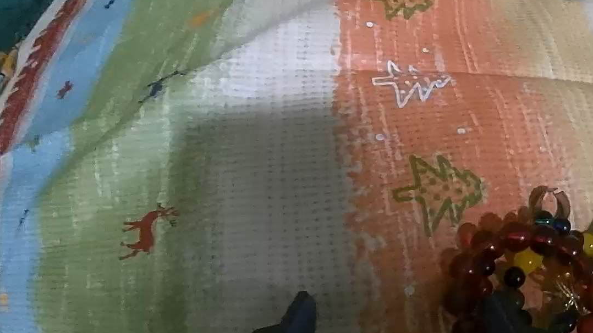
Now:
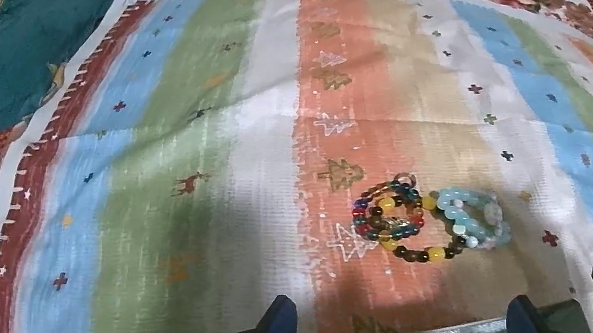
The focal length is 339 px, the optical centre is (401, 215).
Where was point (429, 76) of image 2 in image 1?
[546, 3]
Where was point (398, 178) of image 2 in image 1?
[539, 199]
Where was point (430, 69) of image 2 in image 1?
out of view
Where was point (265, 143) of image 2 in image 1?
[279, 131]
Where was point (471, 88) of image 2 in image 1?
out of view
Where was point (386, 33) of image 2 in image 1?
out of view
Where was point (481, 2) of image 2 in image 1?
out of view
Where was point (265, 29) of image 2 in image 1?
out of view
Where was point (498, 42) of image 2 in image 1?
out of view
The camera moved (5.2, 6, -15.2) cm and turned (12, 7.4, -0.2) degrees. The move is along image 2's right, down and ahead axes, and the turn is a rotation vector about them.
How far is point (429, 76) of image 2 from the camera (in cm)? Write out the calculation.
Same point in image 1: (546, 3)
Lens distortion: too large to triangulate
Depth ~ 42.1 cm
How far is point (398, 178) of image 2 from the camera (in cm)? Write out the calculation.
Same point in image 1: (539, 199)
Lens distortion: too large to triangulate
Depth ~ 31.7 cm
